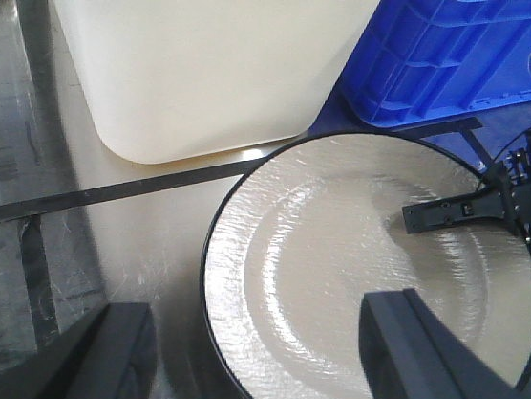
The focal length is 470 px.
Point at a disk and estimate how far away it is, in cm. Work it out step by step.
Location: (345, 277)
Edge pixels: (225, 360), (480, 225)
Size in pixels = √((480 − 225)² + (360 − 225)²) = 289 px
True size ≈ 21.1 cm
Distance = focal length × true size / size in pixels = 470 × 21.1 / 289 = 34.3 cm
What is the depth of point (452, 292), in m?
0.35
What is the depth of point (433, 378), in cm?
8.1
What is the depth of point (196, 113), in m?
0.38
